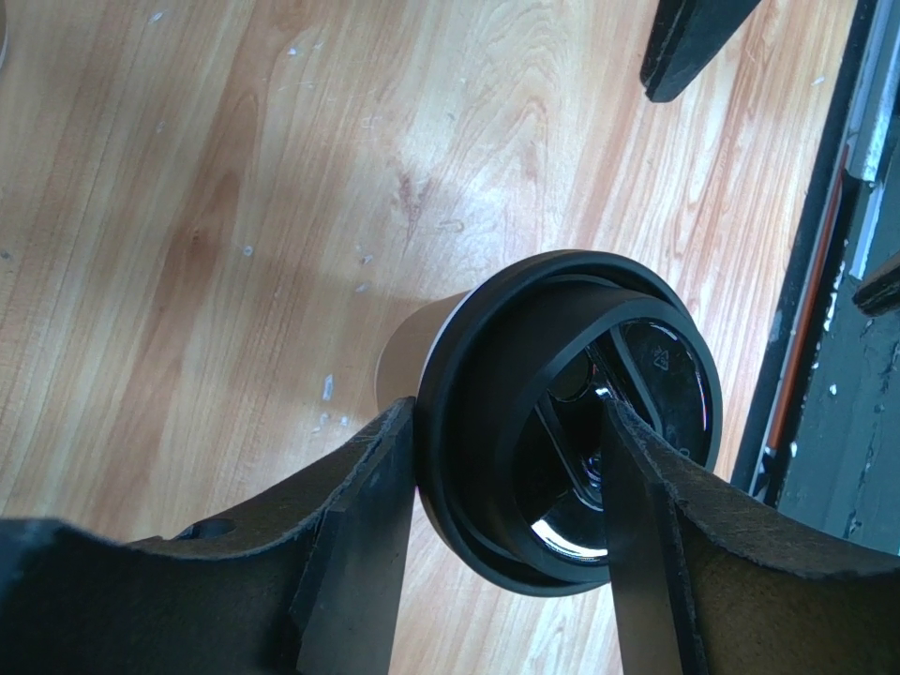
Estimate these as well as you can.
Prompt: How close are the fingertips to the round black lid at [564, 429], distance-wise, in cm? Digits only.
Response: 1.7

